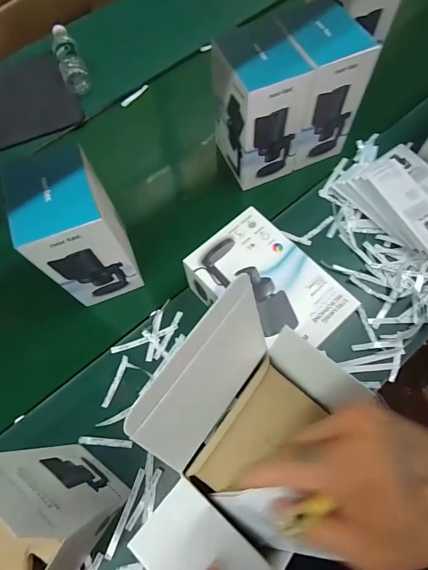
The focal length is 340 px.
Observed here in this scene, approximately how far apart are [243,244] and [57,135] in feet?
1.873

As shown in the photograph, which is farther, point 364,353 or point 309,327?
point 364,353

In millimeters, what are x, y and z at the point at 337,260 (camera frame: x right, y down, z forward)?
(237, -47, 659)

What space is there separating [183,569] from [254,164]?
0.619m

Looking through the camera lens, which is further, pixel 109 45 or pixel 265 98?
pixel 109 45

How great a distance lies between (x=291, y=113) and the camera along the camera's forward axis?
58.9cm

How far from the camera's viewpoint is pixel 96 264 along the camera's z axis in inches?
21.15

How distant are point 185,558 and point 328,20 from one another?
74.1 cm

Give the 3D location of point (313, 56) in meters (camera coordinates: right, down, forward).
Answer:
(0.154, -0.356, 0.539)

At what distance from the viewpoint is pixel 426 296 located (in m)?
0.612

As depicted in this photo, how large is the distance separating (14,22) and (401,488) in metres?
1.317

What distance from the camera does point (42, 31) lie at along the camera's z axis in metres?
1.024

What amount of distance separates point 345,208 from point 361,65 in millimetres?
239

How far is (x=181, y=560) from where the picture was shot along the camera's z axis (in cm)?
26.4

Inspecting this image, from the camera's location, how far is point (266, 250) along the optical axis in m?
0.539

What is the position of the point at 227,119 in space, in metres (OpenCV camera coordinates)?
(0.025, -0.308, 0.644)

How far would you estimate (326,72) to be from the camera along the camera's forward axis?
544 millimetres

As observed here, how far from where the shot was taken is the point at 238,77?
0.535m

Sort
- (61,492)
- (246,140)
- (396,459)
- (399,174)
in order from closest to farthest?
(396,459) < (61,492) < (246,140) < (399,174)

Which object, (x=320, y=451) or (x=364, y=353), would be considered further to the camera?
(x=364, y=353)

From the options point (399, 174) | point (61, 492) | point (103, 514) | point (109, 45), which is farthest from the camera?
point (109, 45)

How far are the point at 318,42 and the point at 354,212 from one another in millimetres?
301

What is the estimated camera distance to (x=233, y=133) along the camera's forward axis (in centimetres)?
64.2
